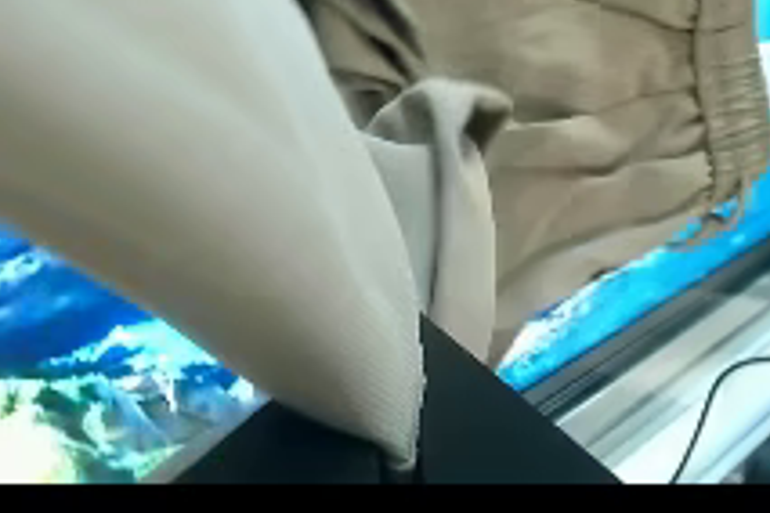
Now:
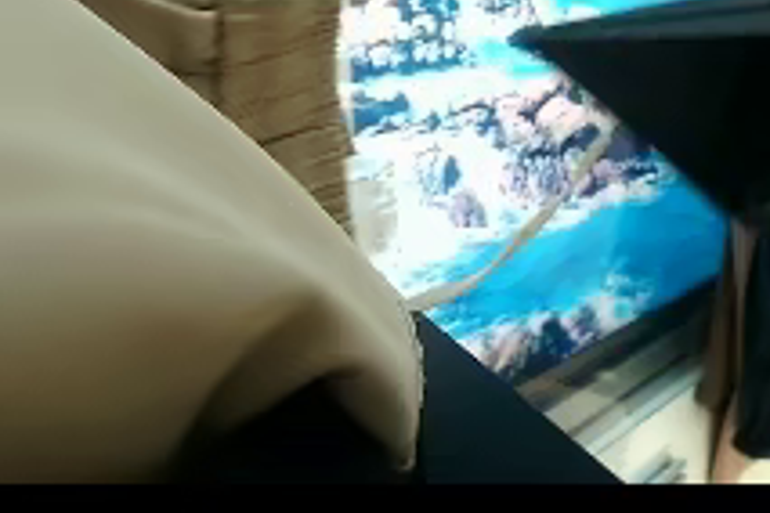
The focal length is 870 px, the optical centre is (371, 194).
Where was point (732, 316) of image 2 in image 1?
out of view
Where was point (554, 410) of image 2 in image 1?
[720, 316]
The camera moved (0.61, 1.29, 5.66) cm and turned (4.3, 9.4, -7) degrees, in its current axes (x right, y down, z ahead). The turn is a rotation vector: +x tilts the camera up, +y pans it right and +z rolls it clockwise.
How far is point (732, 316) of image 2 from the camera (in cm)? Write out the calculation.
Same point in image 1: out of view, so can't triangulate
Depth by eye ≈ 73.7 cm
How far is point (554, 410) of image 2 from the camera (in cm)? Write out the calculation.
Same point in image 1: (720, 316)
Lens distortion: small
Without the rotation = (720, 316) rotated by (-4.3, -9.4, 7) degrees = (547, 408)
Shift in x = 547 − 554 = -7 px, too small to triangulate
Depth by eye ≈ 59.4 cm
